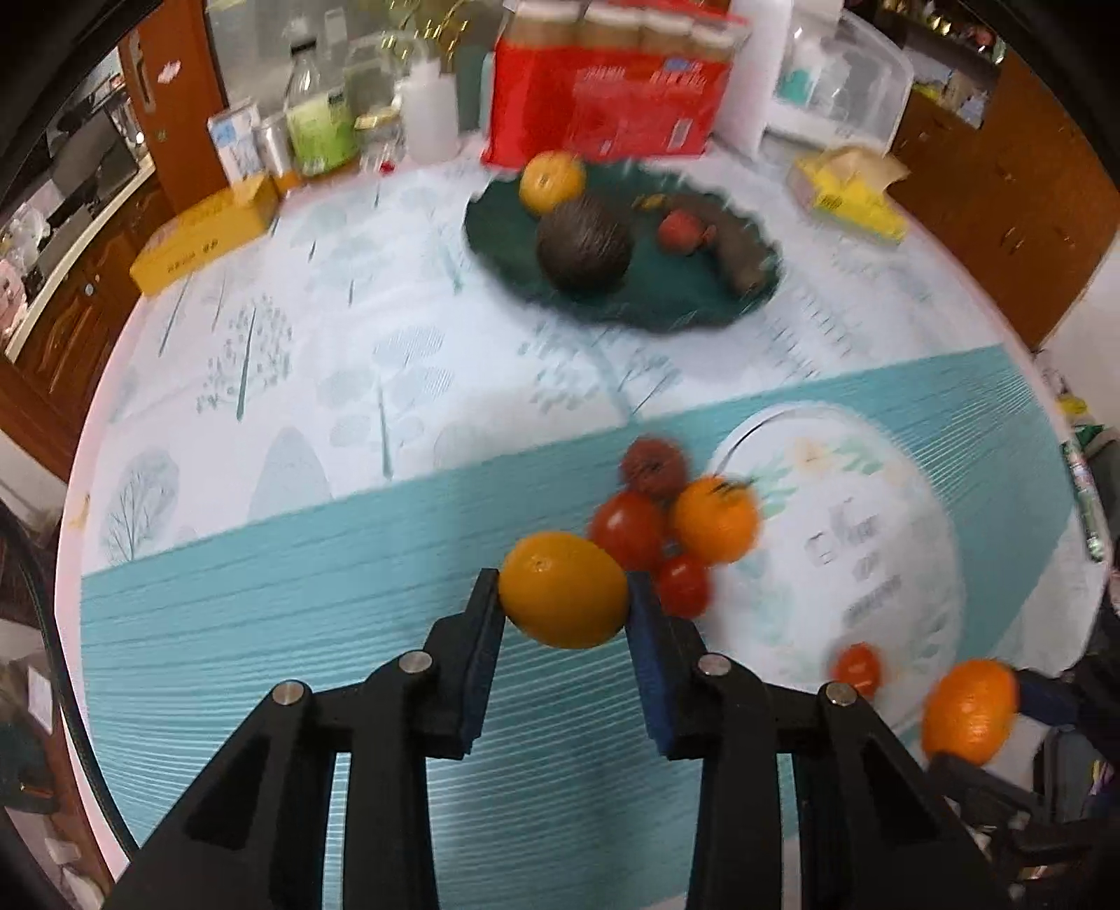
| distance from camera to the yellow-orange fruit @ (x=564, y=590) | 0.098 m. |
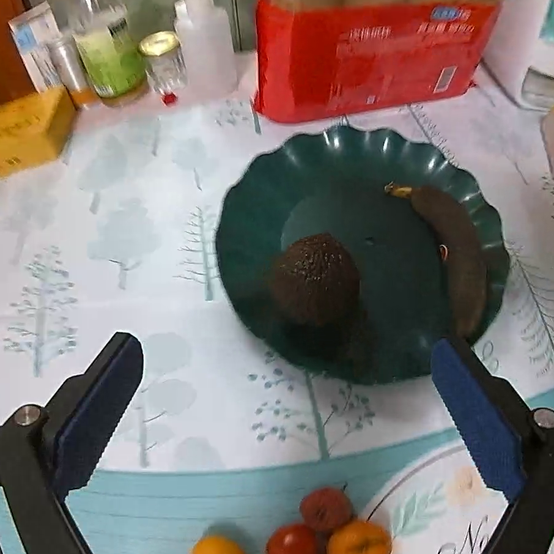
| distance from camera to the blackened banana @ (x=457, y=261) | 0.259 m. |
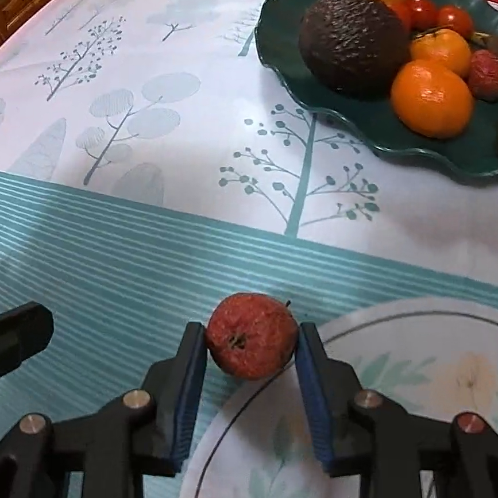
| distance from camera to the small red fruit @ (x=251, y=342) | 0.099 m. |
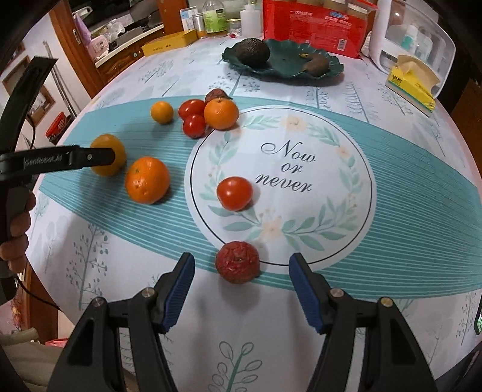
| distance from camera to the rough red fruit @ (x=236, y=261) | 0.116 m. |
